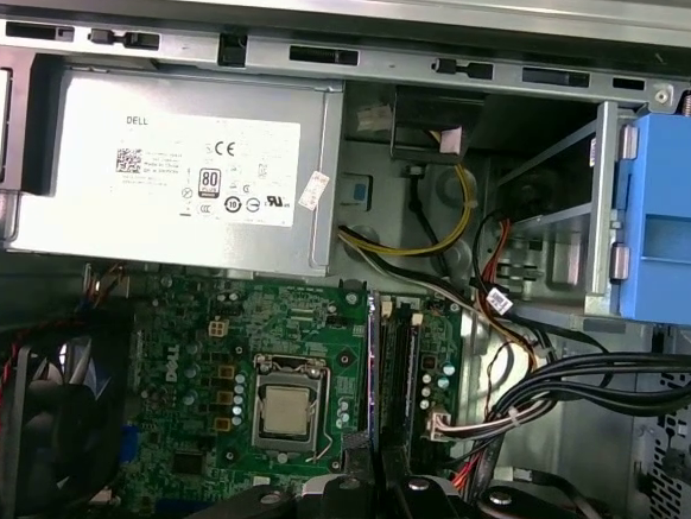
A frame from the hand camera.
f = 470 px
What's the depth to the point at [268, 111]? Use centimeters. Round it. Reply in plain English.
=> Measured from the camera, the point at [268, 111] is 19 cm away.
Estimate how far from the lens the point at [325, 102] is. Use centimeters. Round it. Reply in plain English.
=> Measured from the camera, the point at [325, 102] is 19 cm away.
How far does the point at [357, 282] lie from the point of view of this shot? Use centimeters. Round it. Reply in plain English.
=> The range from the camera to the point at [357, 282] is 34 cm.
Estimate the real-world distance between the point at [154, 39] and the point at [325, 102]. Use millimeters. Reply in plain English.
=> Straight-line distance, the point at [154, 39] to the point at [325, 102]: 71 mm.
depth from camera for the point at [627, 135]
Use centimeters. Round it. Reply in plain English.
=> The distance from the camera to the point at [627, 135] is 19 cm.
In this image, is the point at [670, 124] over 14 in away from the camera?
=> Nope
